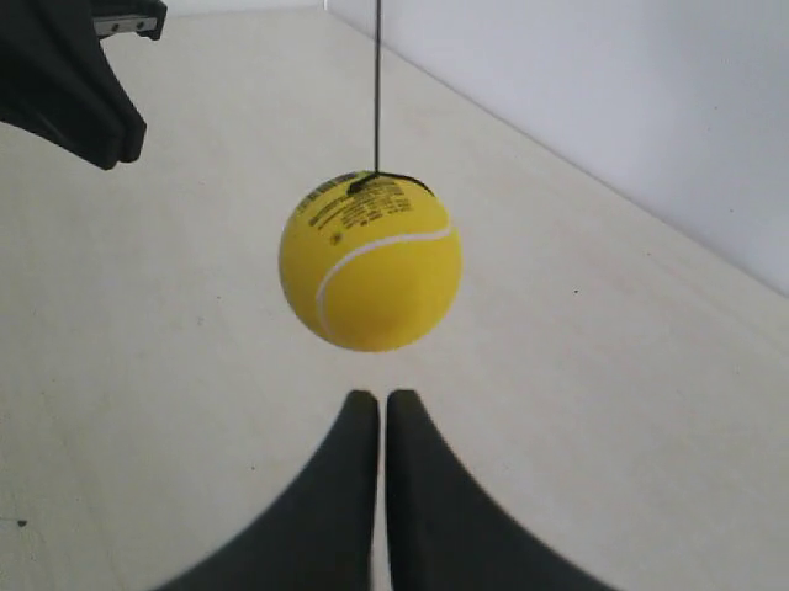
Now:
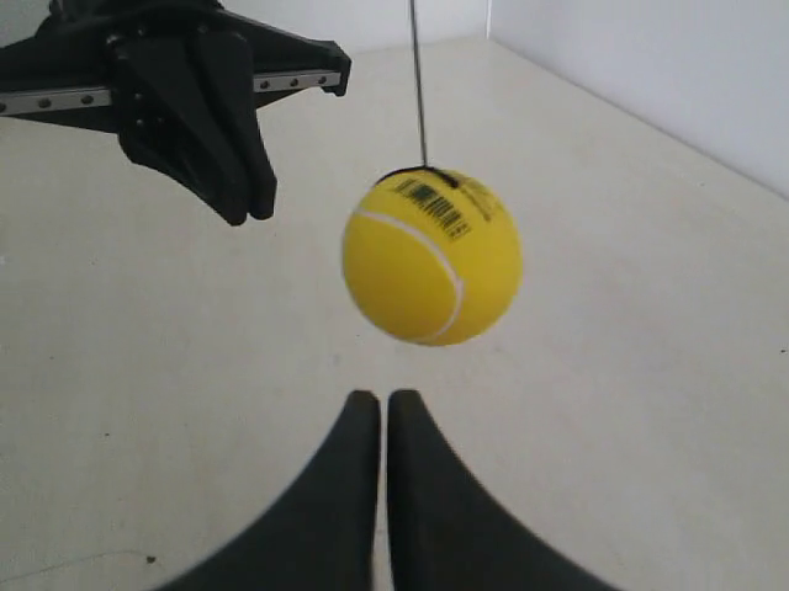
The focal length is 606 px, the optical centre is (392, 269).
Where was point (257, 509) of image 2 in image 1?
[131, 467]
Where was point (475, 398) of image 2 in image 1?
[335, 348]
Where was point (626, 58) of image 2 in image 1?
[453, 40]
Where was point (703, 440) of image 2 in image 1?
[522, 367]
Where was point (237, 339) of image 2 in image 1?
[89, 309]
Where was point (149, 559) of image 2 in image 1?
[21, 523]
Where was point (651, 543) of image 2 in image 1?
[485, 451]
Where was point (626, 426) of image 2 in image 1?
[464, 362]
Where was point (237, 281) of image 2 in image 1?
[81, 251]
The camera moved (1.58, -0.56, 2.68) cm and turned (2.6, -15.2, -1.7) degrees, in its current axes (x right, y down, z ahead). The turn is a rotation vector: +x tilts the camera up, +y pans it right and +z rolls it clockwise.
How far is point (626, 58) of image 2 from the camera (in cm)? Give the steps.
Same point in image 1: (453, 40)
Lens distortion: small
Without the rotation = (453, 40) rotated by (-2.6, 15.2, 1.7) degrees = (628, 62)
Shift in y = 62 - 58 = 4 px, too small to triangulate
Estimated depth ≈ 65.1 cm
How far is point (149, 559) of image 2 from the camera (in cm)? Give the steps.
Same point in image 1: (21, 523)
Lens distortion: small
Without the rotation = (21, 523) rotated by (-2.6, 15.2, 1.7) degrees = (204, 517)
Shift in x = 204 - 149 = 55 px
Pixels from centre = 204 - 392 = -188 px
Depth = (focal length * move right - pixels from centre * move ahead) / shift = (606 * 1.58 - (-188) * 2.68) / 55 = (957.48 - (-503.84)) / 55 = 1461.32 / 55 = 26.6 cm
